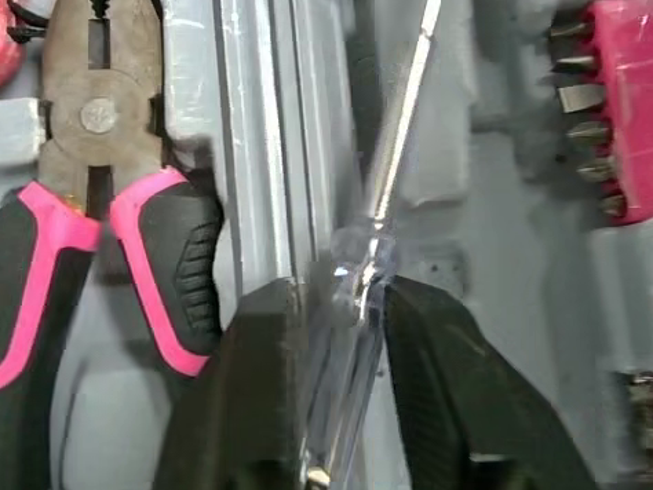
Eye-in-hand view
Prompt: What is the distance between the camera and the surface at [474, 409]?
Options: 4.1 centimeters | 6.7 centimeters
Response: 6.7 centimeters

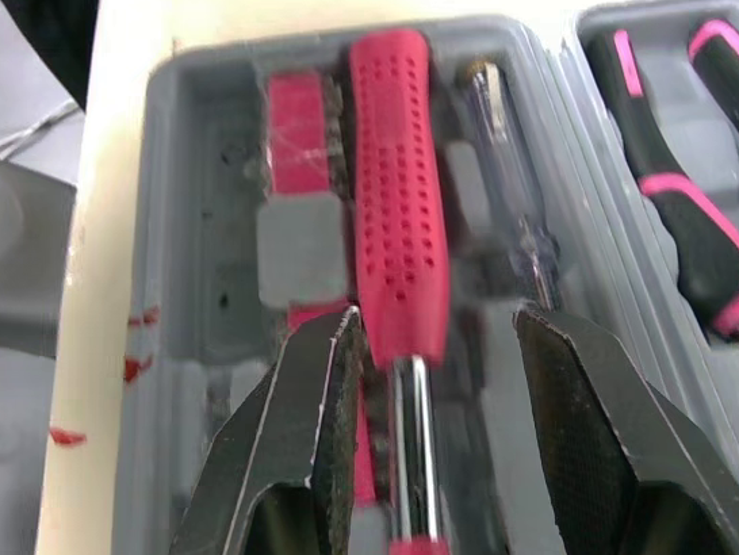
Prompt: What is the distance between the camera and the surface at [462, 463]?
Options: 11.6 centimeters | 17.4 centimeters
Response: 11.6 centimeters

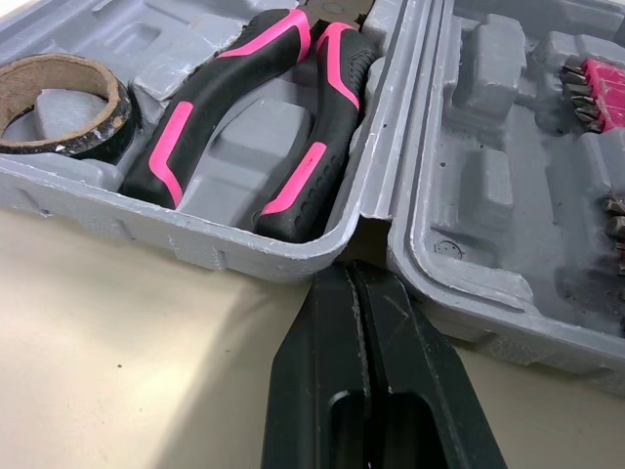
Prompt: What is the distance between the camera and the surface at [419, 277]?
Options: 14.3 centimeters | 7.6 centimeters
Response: 7.6 centimeters

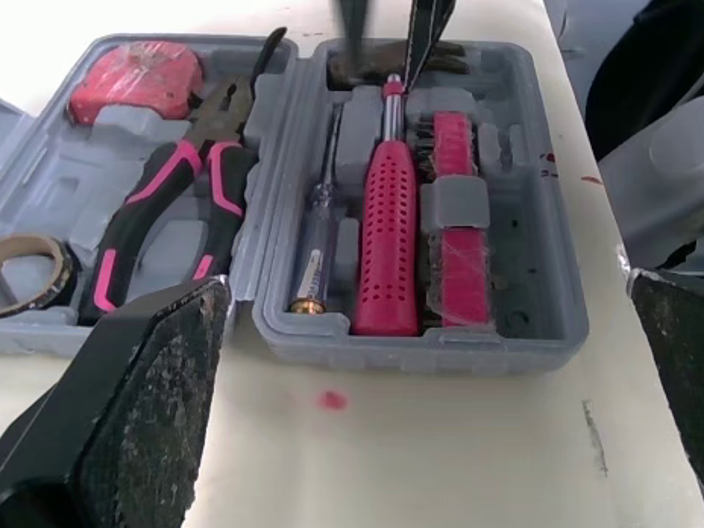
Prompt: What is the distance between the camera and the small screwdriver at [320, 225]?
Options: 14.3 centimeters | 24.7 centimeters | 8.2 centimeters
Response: 24.7 centimeters

